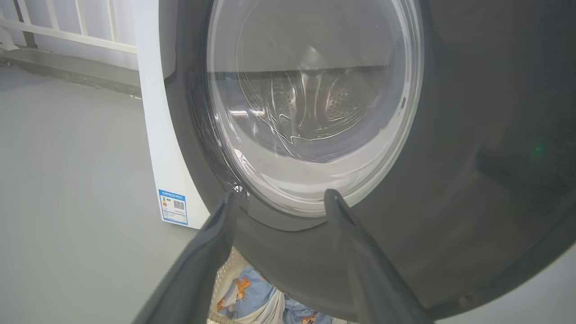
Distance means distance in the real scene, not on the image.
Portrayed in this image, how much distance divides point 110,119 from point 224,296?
100.6 centimetres

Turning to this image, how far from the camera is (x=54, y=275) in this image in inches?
17.61

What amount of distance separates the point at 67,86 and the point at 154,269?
1.36 m

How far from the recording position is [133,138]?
2.996 feet

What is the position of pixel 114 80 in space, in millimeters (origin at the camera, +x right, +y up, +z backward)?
(-990, 534, -1201)

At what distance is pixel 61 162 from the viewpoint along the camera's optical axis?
709mm

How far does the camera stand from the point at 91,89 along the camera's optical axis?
120.7 centimetres

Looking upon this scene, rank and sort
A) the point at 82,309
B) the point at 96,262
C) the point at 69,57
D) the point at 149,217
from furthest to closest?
1. the point at 69,57
2. the point at 149,217
3. the point at 96,262
4. the point at 82,309

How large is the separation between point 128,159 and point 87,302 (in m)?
0.53

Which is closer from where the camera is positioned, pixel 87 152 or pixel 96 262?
pixel 96 262

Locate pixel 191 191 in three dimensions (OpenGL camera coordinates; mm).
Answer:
(-231, -41, -520)

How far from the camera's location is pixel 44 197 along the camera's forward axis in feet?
1.94

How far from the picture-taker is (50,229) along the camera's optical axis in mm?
524

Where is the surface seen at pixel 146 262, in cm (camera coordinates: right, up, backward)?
(-34.3, -21.0, -51.8)

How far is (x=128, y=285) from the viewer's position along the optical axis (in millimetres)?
470

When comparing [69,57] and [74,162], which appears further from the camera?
[69,57]

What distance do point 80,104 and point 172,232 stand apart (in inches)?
38.95

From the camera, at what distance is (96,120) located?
96.3 cm

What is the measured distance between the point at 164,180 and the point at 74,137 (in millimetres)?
655

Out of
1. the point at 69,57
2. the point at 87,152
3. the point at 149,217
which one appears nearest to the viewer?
the point at 149,217

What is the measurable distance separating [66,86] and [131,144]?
79.1cm

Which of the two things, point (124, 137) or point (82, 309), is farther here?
point (124, 137)

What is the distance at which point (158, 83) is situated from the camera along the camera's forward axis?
1.259 ft
